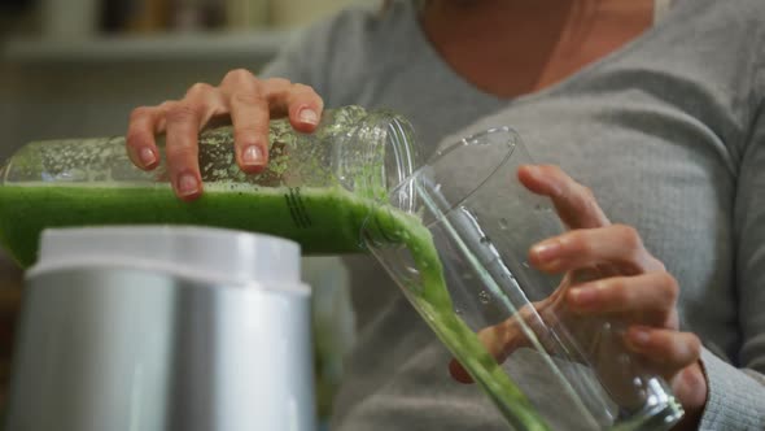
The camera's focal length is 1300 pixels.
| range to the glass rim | 532 millimetres |
